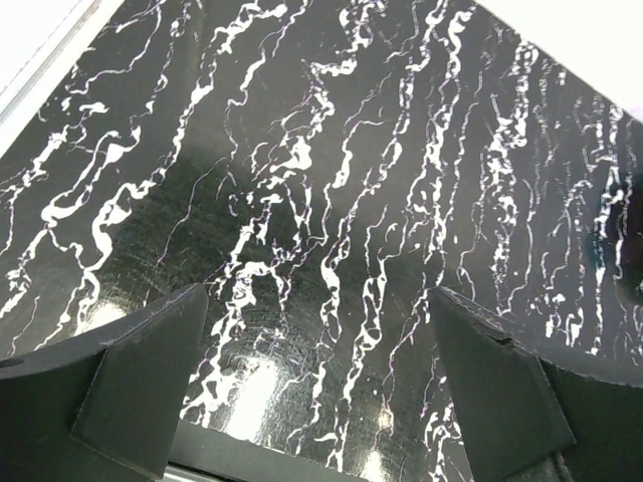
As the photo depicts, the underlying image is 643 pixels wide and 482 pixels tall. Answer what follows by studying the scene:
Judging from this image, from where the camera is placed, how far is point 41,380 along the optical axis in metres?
0.061

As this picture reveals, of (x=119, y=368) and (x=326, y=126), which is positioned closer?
(x=119, y=368)

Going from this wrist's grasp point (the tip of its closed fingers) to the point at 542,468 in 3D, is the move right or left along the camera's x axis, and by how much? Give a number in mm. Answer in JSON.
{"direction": "right", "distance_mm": 45}

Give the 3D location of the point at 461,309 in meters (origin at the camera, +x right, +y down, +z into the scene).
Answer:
(0.043, 0.020, 0.120)

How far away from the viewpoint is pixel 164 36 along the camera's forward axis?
41.4 centimetres

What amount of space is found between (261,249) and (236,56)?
22.5cm

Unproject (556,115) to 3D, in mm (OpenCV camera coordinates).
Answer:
(378, -209, 629)

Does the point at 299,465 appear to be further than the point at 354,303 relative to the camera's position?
No

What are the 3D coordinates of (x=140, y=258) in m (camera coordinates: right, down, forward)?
(-0.167, 0.013, 0.356)

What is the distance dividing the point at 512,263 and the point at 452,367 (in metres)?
0.445

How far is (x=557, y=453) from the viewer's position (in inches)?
2.81

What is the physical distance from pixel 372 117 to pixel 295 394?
1.102ft

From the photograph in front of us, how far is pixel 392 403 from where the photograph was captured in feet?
1.354

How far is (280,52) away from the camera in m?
0.463

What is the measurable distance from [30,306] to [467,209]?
1.581 feet

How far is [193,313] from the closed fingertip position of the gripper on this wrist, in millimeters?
45

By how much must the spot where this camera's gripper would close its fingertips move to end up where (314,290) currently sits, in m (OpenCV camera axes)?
(-0.007, 0.029, 0.261)

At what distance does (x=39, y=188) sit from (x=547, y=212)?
2.031ft

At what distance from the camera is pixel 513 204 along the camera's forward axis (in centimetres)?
54.6

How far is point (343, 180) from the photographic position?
45.4 cm

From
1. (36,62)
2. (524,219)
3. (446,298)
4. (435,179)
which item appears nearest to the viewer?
(446,298)

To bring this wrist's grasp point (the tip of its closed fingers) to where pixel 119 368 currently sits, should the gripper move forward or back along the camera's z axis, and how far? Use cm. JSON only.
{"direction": "back", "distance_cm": 6.4}

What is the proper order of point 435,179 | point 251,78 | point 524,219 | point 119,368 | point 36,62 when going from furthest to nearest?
point 524,219 → point 435,179 → point 251,78 → point 36,62 → point 119,368

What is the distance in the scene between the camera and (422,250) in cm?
47.2

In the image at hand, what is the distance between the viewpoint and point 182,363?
123 mm

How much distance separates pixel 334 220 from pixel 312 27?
0.831 ft

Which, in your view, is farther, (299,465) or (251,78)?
(251,78)
